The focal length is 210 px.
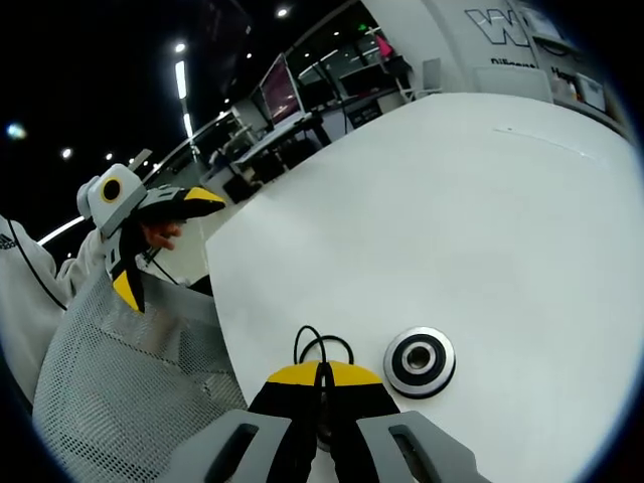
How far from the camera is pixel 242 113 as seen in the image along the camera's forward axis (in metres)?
4.068

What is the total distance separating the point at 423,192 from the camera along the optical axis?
0.753 feet

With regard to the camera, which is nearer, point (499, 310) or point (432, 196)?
point (499, 310)

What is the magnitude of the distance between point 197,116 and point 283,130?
4771 millimetres

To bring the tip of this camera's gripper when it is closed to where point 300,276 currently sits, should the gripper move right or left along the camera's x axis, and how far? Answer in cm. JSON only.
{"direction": "left", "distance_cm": 3.0}

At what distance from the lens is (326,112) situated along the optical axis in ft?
5.688

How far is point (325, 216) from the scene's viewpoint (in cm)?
28.9

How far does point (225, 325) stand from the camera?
225mm

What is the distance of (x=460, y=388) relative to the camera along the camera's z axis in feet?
0.290

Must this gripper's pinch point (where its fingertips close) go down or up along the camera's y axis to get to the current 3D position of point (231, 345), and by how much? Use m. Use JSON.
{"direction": "down", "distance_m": 0.034}

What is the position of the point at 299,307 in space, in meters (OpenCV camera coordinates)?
(-0.024, 0.049, 0.195)

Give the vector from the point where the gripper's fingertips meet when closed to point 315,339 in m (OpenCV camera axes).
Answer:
(-0.011, 0.005, 0.034)

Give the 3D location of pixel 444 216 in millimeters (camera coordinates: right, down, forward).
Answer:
(120, -38, 188)

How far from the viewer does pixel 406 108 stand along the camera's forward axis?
0.629m

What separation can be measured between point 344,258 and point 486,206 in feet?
0.532

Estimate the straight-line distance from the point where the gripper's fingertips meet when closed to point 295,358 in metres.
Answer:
0.044

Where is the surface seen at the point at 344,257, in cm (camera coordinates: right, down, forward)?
(2.0, 0.2, 21.5)

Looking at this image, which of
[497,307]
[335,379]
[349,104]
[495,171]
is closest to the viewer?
[335,379]

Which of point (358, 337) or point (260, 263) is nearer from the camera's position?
point (358, 337)

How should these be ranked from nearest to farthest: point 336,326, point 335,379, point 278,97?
point 335,379 → point 336,326 → point 278,97

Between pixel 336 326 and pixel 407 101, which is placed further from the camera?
pixel 407 101

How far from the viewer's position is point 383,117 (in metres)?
0.622

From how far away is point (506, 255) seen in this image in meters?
0.127

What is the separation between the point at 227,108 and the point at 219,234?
5.302 meters

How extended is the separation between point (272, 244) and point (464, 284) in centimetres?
25.2

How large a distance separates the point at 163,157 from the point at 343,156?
18.012 feet

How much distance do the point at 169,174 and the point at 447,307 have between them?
569.5 cm
